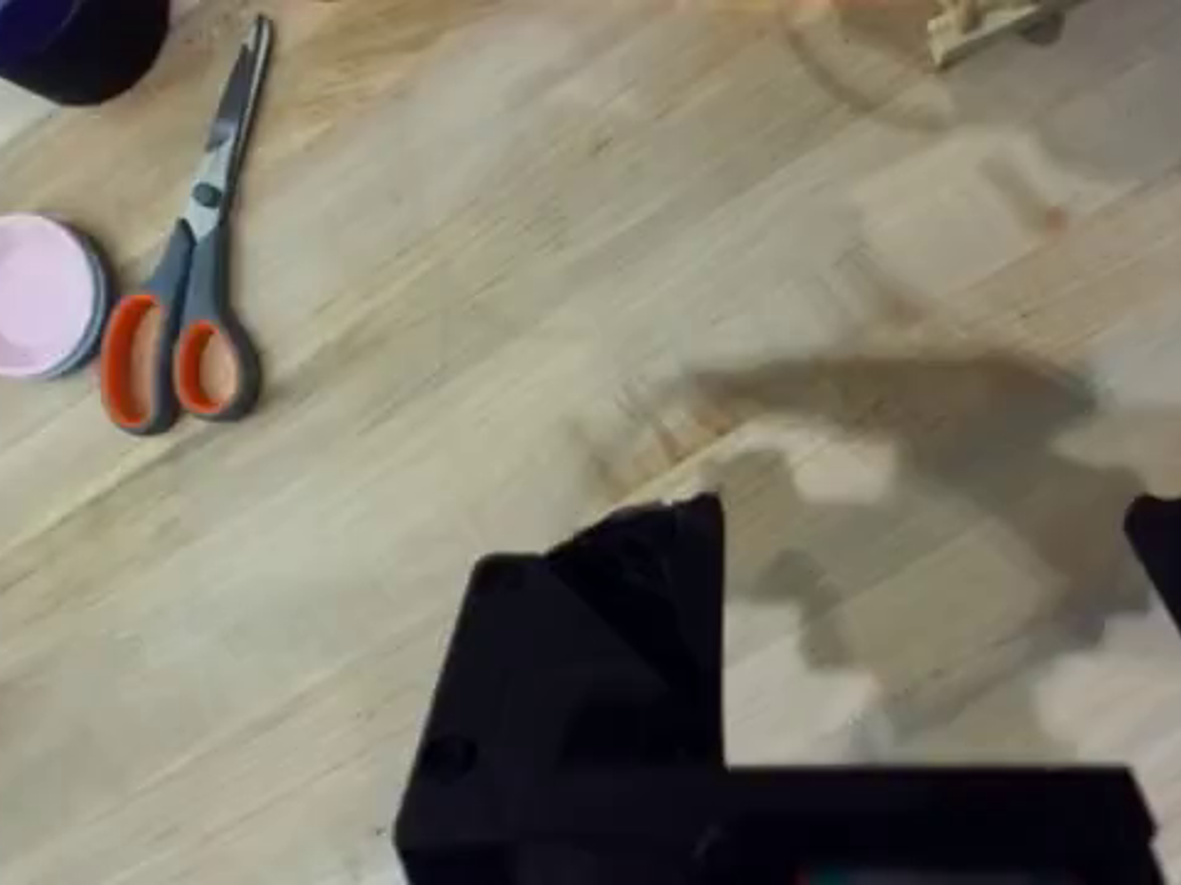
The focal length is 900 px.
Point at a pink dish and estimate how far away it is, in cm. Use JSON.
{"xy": [23, 293], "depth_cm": 44.0}
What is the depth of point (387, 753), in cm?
42.5
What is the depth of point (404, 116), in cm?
42.9
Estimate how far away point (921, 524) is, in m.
0.396
